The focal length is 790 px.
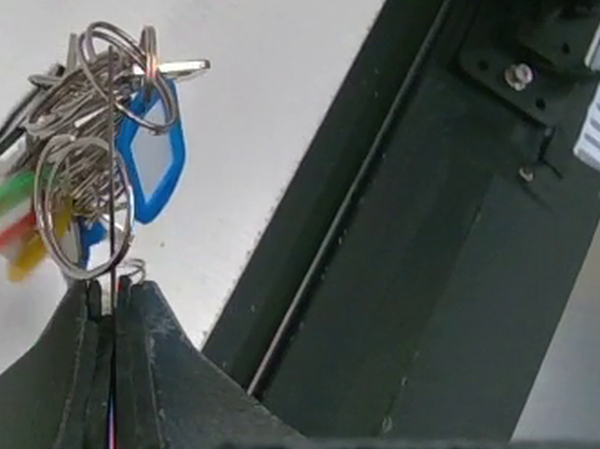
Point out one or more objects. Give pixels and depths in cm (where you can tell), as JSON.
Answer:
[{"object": "blue tag", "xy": [153, 147]}, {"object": "keys", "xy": [87, 147], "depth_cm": 13.9}]

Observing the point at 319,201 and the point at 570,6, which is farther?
the point at 570,6

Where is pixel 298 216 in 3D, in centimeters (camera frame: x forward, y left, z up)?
(40.8, 0.3, 0.4)

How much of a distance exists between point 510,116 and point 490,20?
2.15 inches

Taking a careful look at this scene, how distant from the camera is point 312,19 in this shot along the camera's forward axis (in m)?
0.423

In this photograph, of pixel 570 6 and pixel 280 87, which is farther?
pixel 570 6

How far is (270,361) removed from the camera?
1.287ft

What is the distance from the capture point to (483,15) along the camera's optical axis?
46.4 centimetres

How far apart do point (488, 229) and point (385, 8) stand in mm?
131

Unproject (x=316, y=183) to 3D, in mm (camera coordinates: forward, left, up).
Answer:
(415, -6, 21)

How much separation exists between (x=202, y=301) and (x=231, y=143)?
0.262 feet

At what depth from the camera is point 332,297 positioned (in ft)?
1.333

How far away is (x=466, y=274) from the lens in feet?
1.437

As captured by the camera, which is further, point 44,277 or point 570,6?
point 570,6

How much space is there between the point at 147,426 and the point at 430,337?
0.357 meters

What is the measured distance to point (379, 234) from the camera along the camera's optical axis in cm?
42.3

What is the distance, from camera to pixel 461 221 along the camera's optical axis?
17.42 inches

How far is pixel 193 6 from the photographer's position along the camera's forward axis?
0.395m
